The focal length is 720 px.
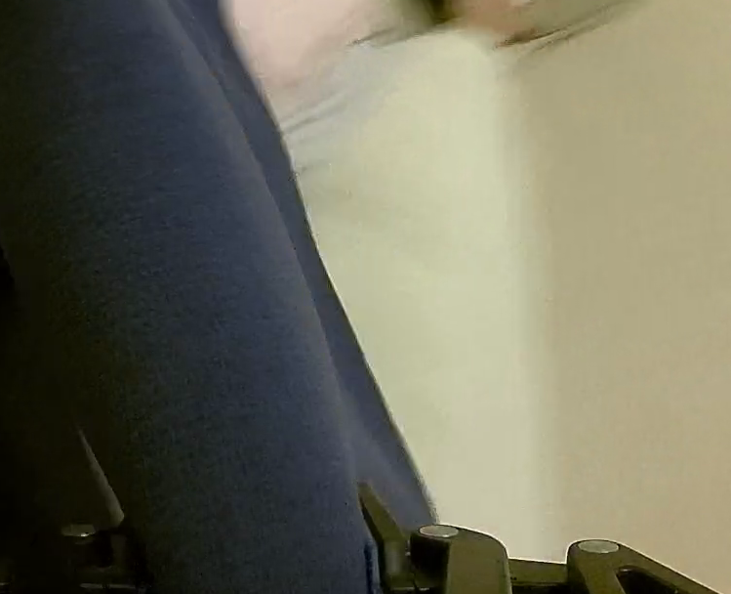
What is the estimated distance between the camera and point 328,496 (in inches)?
3.77

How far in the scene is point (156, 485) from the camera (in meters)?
0.090

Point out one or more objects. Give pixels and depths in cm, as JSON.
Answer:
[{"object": "navy blue garment", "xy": [158, 275], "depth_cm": 9.6}]

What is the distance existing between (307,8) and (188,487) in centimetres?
87.2

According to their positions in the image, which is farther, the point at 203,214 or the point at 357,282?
the point at 357,282

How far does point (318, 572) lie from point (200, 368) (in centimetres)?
3.1

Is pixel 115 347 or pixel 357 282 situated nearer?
pixel 115 347

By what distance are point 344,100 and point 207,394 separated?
81.2cm

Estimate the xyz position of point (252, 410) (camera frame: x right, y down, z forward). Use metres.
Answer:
(-0.015, 0.015, 0.095)

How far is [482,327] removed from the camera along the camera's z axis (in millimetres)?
670

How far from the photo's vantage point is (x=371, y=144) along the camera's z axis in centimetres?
86.5

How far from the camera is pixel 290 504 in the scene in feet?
0.304

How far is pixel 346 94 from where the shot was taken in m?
0.873

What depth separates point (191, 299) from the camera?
96mm

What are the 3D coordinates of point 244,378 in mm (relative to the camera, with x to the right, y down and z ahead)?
(-16, 11, 96)

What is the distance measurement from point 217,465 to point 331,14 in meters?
0.898

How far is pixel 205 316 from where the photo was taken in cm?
9.6
